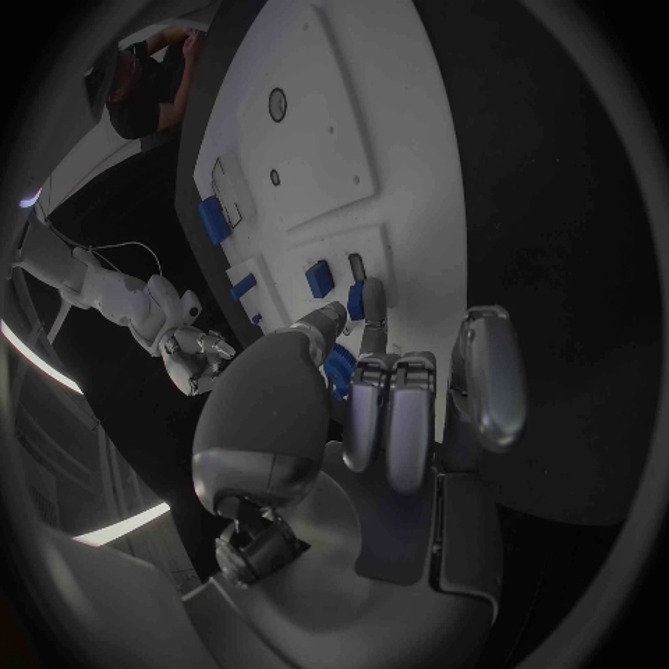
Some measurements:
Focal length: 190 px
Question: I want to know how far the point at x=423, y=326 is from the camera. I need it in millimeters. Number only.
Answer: 145

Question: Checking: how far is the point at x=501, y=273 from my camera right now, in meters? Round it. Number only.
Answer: 0.09

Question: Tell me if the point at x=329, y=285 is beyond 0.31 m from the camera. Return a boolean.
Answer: false

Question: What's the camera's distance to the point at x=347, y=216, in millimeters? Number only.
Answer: 136

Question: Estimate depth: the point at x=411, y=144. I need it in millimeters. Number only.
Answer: 82

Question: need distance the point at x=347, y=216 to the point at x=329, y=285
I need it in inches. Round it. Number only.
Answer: 2

